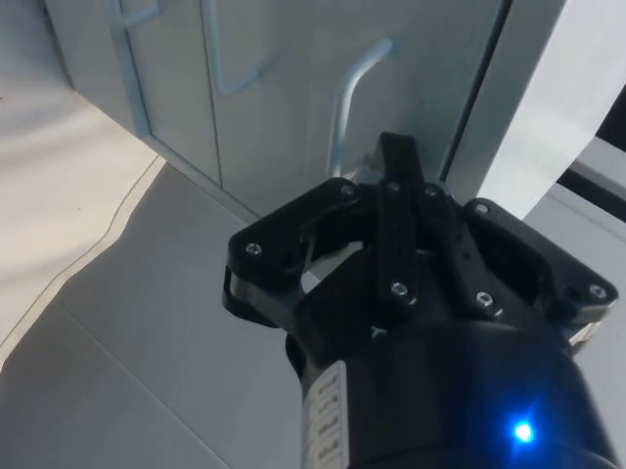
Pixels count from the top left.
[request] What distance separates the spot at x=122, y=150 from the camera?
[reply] The spot at x=122, y=150 sits about 583 mm away.
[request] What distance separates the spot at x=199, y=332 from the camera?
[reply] The spot at x=199, y=332 sits about 1267 mm away.
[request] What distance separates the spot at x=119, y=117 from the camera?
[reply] The spot at x=119, y=117 sits about 454 mm away.
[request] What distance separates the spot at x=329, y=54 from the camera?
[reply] The spot at x=329, y=54 sits about 254 mm away.
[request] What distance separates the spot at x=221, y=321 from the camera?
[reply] The spot at x=221, y=321 sits about 1263 mm away.
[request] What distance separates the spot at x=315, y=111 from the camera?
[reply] The spot at x=315, y=111 sits about 286 mm away.
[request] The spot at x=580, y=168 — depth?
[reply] Its depth is about 1527 mm.
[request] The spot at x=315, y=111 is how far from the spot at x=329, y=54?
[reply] They're about 37 mm apart.
